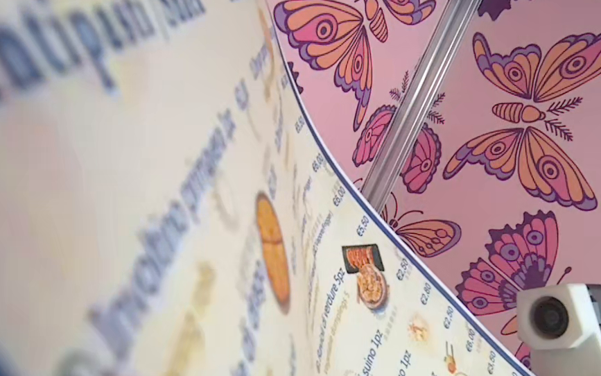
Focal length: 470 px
Q1. Need the farther of the surface at (277,3) and the surface at (559,96) from the camera.
A1. the surface at (559,96)

Q2. Estimate the distance from the camera to the surface at (349,340). No need to be exact.
A2. approximately 18 cm

Q3. Looking at this photo, what's the depth of the surface at (371,53)? No need to be exact.
A3. approximately 62 cm

Q4. Please verify whether the lens is less than 30 cm from the surface at (520,85).
A4. no

Q5. Checking: how far is the surface at (83,1) from my camera right now? No need to be exact.
A5. approximately 6 cm

Q6. What depth does the camera see the surface at (346,95) at? No need to be exact.
A6. approximately 61 cm

